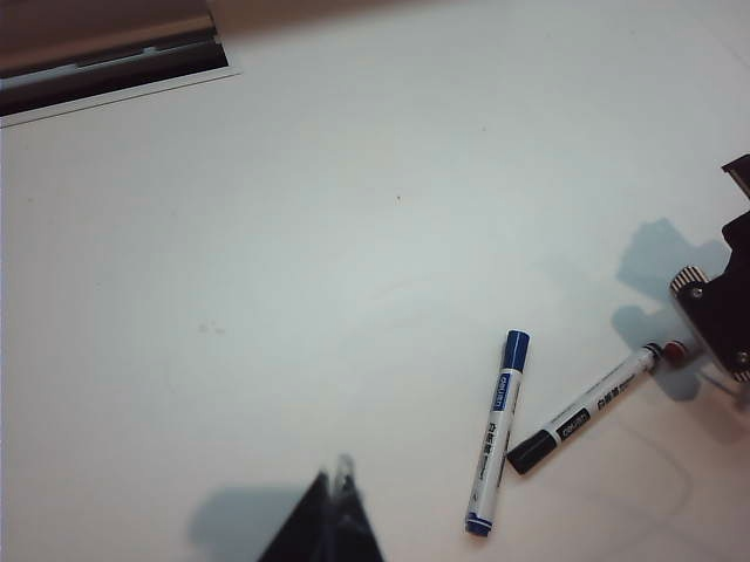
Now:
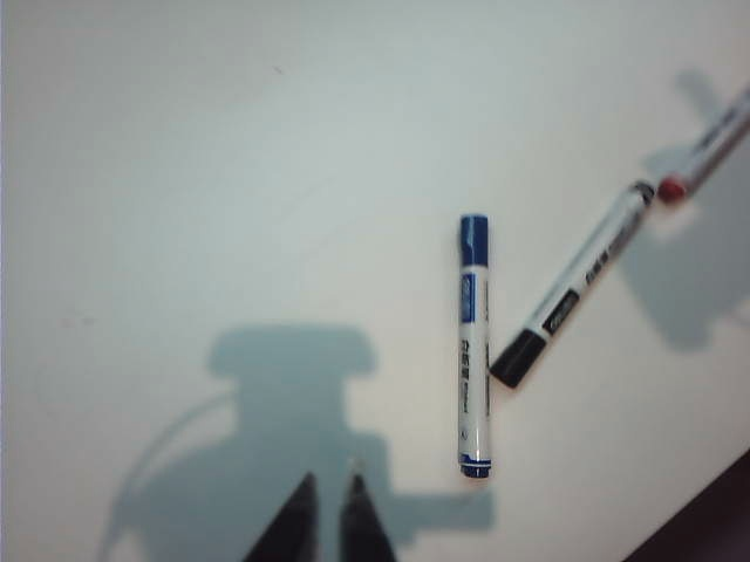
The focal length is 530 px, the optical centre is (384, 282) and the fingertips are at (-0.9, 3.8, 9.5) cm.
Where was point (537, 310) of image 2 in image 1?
[555, 418]
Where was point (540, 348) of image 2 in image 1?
[551, 448]
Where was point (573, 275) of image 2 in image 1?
[588, 399]
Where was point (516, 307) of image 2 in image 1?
[538, 411]
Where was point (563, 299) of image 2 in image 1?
[576, 414]
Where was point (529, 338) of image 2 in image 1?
[544, 437]
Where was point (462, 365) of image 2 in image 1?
[486, 442]
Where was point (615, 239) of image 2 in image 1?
[626, 381]
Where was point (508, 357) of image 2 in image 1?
[524, 447]
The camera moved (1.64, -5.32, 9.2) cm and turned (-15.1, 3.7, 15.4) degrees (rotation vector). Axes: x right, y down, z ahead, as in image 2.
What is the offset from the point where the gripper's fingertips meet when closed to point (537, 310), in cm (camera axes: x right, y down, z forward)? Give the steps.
Match in image 1: (555, 418)
Lens distortion: small
Corrected for the turn = (555, 418) rotated by (15.1, -3.7, -15.4) degrees = (525, 232)
Shift in y = 232 − 310 = -78 px
Pixels from centre = 232 − 282 = -50 px
Depth = (focal length × move down − pixels from centre × move ahead) ÷ shift = (530 × (-5.32) − (-50) × 9.2) ÷ (-78) = (-2819.6 − (-460)) ÷ (-78) = -2359.6 ÷ (-78) = 30.3 cm
Right of the camera = (x − centre x) × depth ÷ focal length = (537 − 384) × 30.3 ÷ 530 = 8.7 cm
Down from the camera = (y − centre y) × depth ÷ focal length = (310 − 282) × 30.3 ÷ 530 = 1.6 cm
From the fingertips = (right, down, depth) − fingertips = (8.7, 1.6, 30.3) − (-0.9, 3.8, 9.5) = (9.6, -2.2, 20.8) cm
Between the fingers? no
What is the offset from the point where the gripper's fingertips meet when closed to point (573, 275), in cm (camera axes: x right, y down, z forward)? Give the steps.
Match in image 1: (588, 399)
Lens distortion: small
Corrected for the turn = (588, 399) rotated by (15.1, -3.7, -15.4) degrees = (552, 206)
Shift in y = 206 − 275 = -69 px
Pixels from centre = 206 − 282 = -76 px
Depth = (focal length × move down − pixels from centre × move ahead) ÷ shift = (530 × (-5.32) − (-76) × 9.2) ÷ (-69) = (-2819.6 − (-699.2)) ÷ (-69) = -2120.4 ÷ (-69) = 30.7 cm
Right of the camera = (x − centre x) × depth ÷ focal length = (573 − 384) × 30.7 ÷ 530 = 10.9 cm
Down from the camera = (y − centre y) × depth ÷ focal length = (275 − 282) × 30.7 ÷ 530 = -0.4 cm
From the fingertips = (right, down, depth) − fingertips = (10.9, -0.4, 30.7) − (-0.9, 3.8, 9.5) = (11.8, -4.2, 21.2) cm
Between the fingers? no
